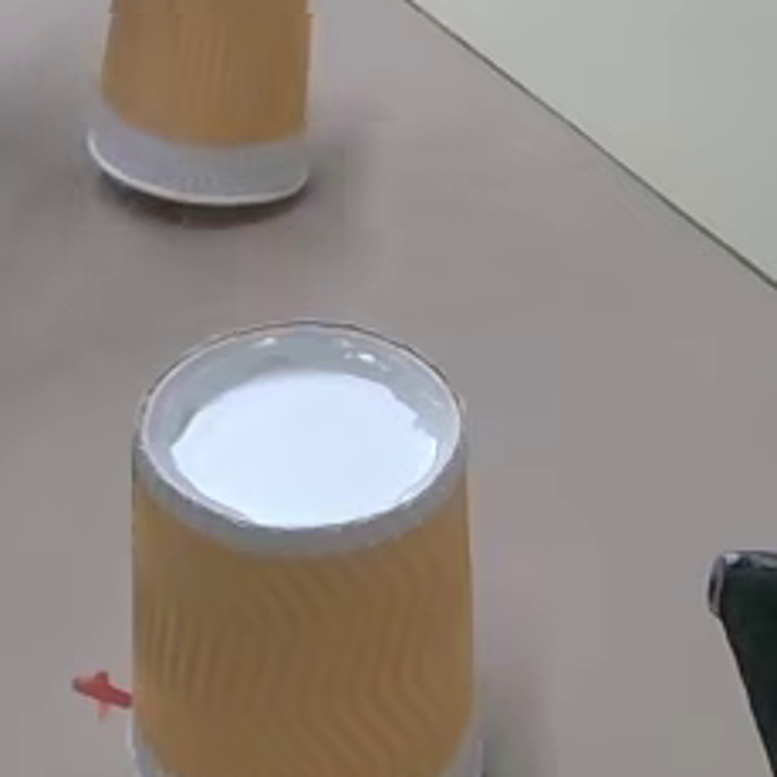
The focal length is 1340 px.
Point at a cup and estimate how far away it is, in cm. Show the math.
Pixel: (309, 751)
Edge pixels: (136, 608), (471, 608)
Apparent size = 471 - 136 = 335 px
Real size ≈ 5.6 cm
Distance from the camera = focal length × real size / apparent size = 1340 × 5.6 / 335 = 22.4 cm
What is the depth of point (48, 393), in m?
0.348
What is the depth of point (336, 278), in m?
0.388
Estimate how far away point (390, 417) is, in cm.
21.7
